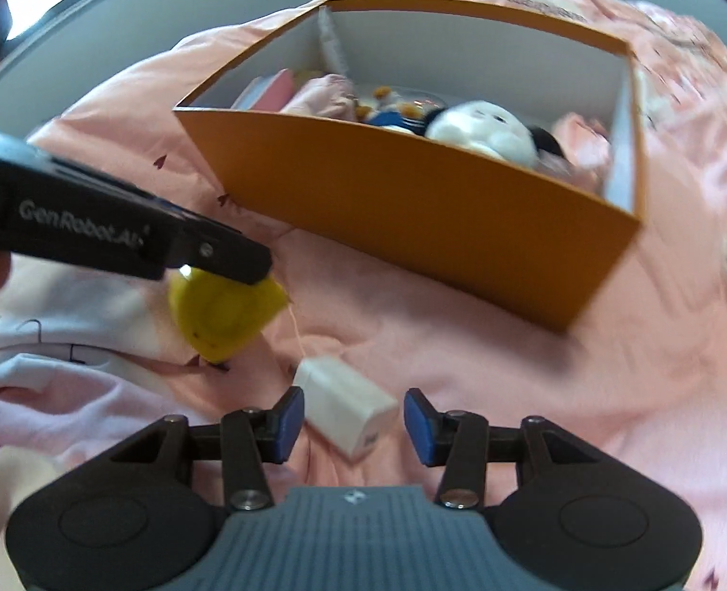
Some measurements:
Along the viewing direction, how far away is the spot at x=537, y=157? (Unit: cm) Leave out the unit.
19.6
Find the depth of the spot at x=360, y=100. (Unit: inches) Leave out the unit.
13.4
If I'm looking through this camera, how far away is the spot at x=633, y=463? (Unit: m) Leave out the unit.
0.123
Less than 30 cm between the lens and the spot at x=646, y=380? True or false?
True
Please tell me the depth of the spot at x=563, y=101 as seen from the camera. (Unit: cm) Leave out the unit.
25.7
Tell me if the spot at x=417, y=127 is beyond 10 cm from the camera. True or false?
True
